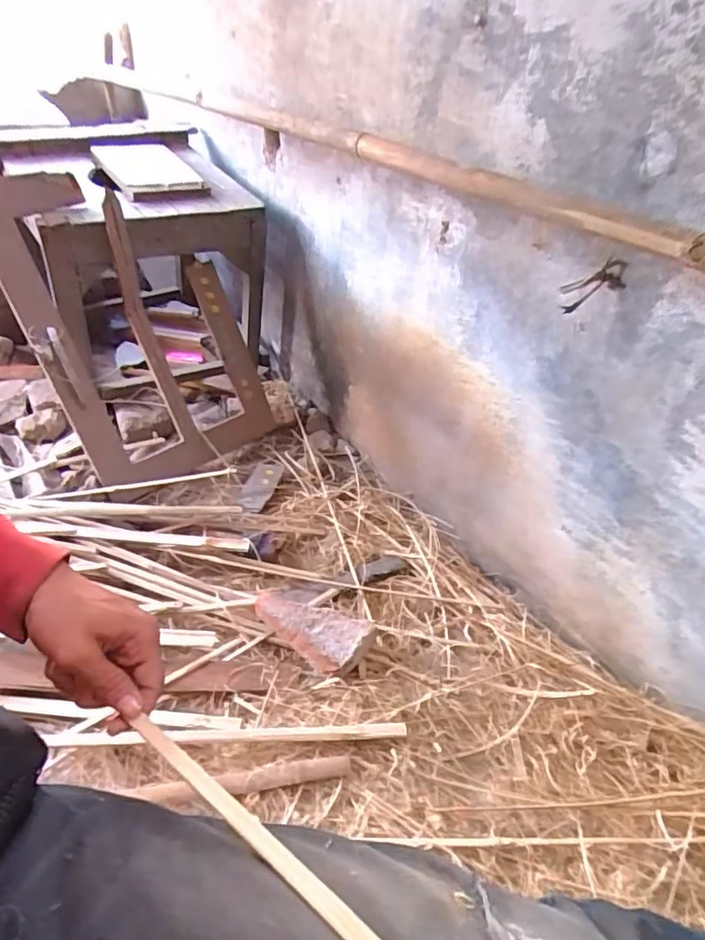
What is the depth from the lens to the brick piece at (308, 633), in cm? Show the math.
Edges: (254, 604), (369, 643)
Real size across the view: about 18.6 cm
Apparent size = sqrt((369 - 254)^2 + (643 - 604)^2) = 121 px
Focal length: about 570 px
Distance from the camera = focal length * real size / apparent size = 570 * 18.6 / 121 = 87.6 cm
